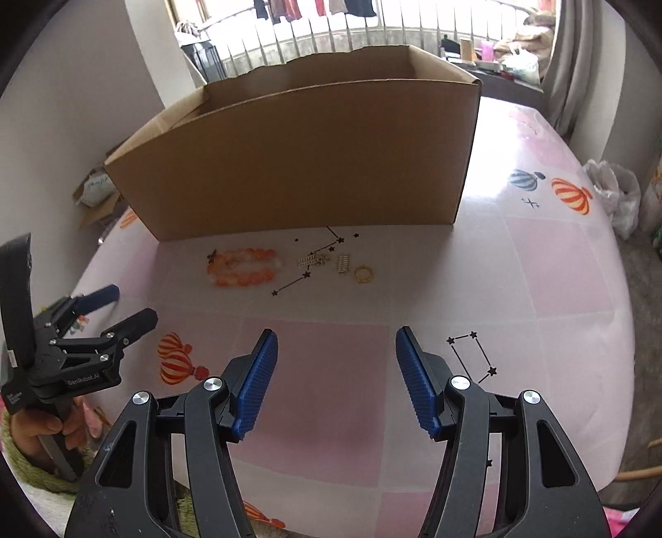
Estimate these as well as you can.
From the look of it, the box located at (x=306, y=166) is 14.7 cm from the camera.
The depth of point (x=336, y=165) exceeds that of point (x=277, y=418) by 2.4 cm.
The vector from the box located at (x=306, y=166) to point (x=411, y=310) has a length of 10.8 cm.
For point (x=497, y=206) versus point (x=396, y=363), closer to the camera is point (x=396, y=363).
